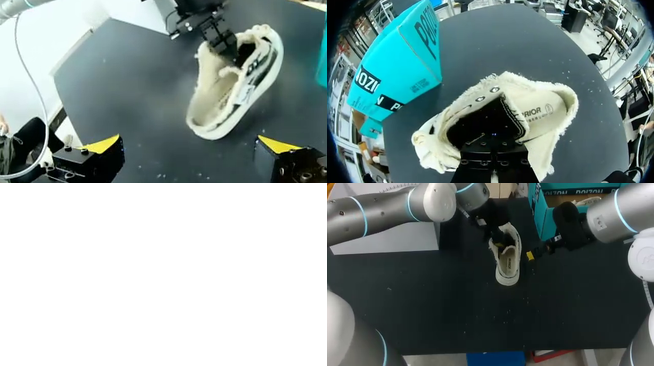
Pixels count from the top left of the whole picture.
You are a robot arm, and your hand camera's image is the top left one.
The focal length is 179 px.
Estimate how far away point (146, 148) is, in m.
0.320
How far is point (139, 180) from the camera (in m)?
0.285
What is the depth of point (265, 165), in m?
0.091
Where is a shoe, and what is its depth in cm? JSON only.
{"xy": [236, 88], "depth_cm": 26.2}
